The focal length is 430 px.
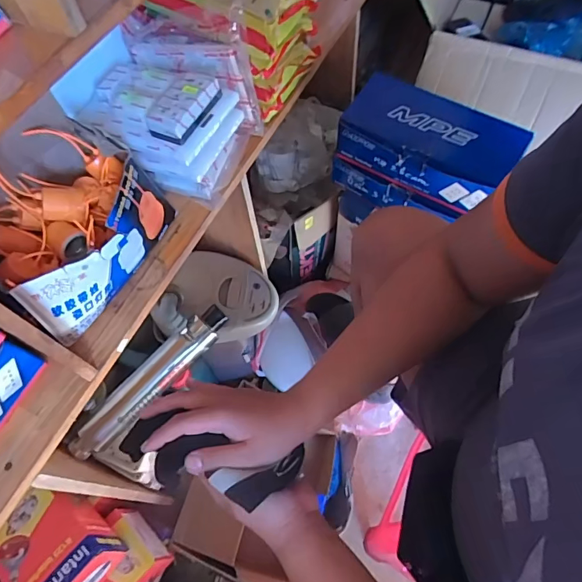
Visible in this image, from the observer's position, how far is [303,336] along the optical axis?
99.1 centimetres

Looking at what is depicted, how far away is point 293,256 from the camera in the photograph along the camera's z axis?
990mm

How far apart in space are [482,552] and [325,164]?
0.809 meters

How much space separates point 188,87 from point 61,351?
359 mm

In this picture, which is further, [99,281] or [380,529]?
[380,529]

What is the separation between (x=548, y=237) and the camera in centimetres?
33.7

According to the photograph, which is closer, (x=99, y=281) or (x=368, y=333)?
(x=368, y=333)

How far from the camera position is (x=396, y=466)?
3.427 ft

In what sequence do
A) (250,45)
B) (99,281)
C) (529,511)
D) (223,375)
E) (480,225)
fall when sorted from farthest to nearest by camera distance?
(223,375)
(250,45)
(99,281)
(480,225)
(529,511)

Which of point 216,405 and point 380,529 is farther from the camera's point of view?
point 380,529

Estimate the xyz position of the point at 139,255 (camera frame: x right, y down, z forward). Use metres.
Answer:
(-0.198, -0.047, 0.570)

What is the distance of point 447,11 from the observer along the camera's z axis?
110.1 centimetres

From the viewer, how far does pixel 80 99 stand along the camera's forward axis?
24.08 inches

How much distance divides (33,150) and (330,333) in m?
0.623

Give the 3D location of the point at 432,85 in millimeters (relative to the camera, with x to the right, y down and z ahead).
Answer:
(296, -430, 909)

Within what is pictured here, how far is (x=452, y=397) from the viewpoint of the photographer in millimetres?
558

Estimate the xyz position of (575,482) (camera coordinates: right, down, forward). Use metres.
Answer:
(0.159, 0.107, 0.242)

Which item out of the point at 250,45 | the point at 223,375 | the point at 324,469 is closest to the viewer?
the point at 250,45

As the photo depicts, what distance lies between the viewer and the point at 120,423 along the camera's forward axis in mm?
734

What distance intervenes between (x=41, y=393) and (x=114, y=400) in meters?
0.252

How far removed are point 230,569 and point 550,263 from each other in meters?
0.820

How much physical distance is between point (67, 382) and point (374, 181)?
0.590 meters

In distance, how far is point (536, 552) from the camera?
26.5 cm
